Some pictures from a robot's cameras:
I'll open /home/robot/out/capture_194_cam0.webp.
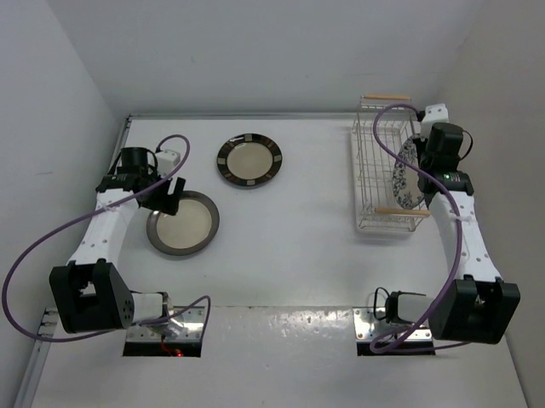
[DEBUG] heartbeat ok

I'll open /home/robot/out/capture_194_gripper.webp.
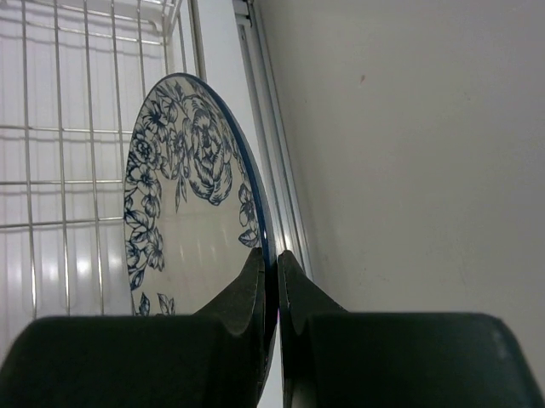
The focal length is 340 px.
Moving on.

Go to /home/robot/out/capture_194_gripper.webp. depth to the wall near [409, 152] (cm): 31.7
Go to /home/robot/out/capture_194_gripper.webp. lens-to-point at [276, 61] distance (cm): 51.3
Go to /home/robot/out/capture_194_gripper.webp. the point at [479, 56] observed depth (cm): 25.1
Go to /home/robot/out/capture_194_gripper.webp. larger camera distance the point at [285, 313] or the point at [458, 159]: point at [458, 159]
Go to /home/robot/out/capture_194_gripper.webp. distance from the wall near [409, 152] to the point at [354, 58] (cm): 12.9
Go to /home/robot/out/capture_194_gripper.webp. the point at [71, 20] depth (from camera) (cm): 35.6
